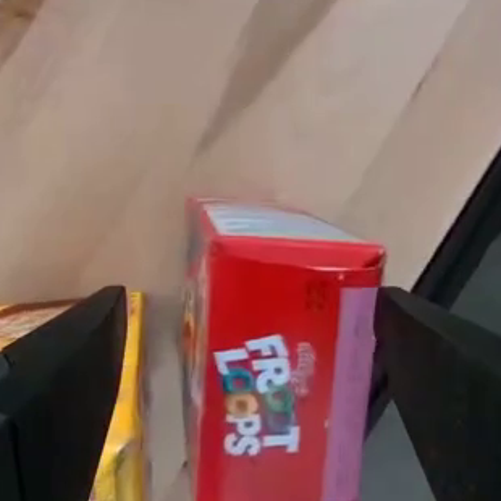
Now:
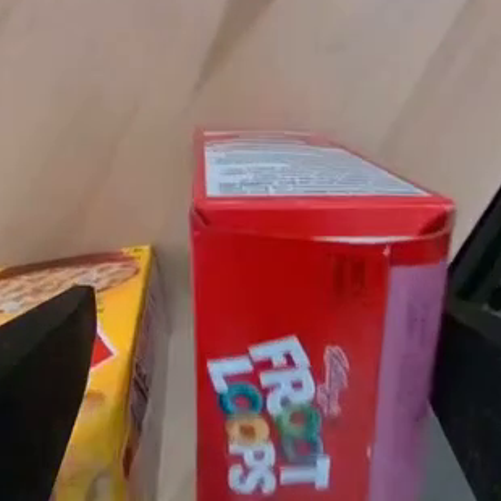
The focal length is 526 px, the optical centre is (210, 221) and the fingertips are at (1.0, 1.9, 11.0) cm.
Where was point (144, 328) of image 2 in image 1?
[142, 353]
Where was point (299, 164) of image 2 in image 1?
[279, 221]
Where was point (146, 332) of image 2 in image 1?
[143, 357]
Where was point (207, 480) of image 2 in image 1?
[209, 445]
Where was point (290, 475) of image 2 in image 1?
[270, 441]
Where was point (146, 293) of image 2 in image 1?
[141, 328]
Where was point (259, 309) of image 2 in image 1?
[253, 314]
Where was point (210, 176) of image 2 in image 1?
[218, 224]
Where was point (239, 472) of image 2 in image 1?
[234, 438]
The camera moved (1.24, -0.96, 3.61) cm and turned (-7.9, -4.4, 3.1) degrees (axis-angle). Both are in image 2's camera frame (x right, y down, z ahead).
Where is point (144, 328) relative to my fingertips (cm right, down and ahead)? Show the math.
In image 1: (142, 353)
Lens distortion: small
Corrected for the turn = (142, 353) rotated by (7.9, 4.4, -3.1) degrees = (189, 280)
Shift in y = 280 - 328 = -48 px
Pixels from centre = 280 - 221 = 59 px
Depth = (focal length * move down - pixels from centre * move ahead) / shift = (526 * (-0.96) - 59 * 3.61) / (-48) = (-504.96 - 212.99) / (-48) = -717.95 / (-48) = 15.0 cm
Right of the camera = (x - centre x) * depth / focal length = (144 - 210) * 15.0 / 526 = -1.9 cm
Down from the camera = (y - centre y) * depth / focal length = (328 - 221) * 15.0 / 526 = 3.1 cm
From the fingertips = (right, down, depth) - fingertips = (-1.9, 3.1, 15.0) - (1.0, 1.9, 11.0) = (-2.9, 1.2, 4.0) cm
Between the fingers? no
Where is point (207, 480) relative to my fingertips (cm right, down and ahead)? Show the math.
In image 1: (209, 445)
Lens distortion: small
Corrected for the turn = (209, 445) rotated by (7.9, 4.4, -3.1) degrees = (258, 363)
Shift in y = 363 - 480 = -117 px
Pixels from centre = 363 - 221 = 142 px
Depth = (focal length * move down - pixels from centre * move ahead) / shift = (526 * (-0.96) - 142 * 3.61) / (-117) = (-504.96 - 512.62) / (-117) = -1017.58 / (-117) = 8.7 cm
Right of the camera = (x - centre x) * depth / focal length = (207 - 210) * 8.7 / 526 = 0.0 cm
Down from the camera = (y - centre y) * depth / focal length = (480 - 221) * 8.7 / 526 = 4.3 cm
From the fingertips = (right, down, depth) - fingertips = (0.0, 4.3, 8.7) - (1.0, 1.9, 11.0) = (-1.0, 2.4, -2.3) cm
Between the fingers? maybe
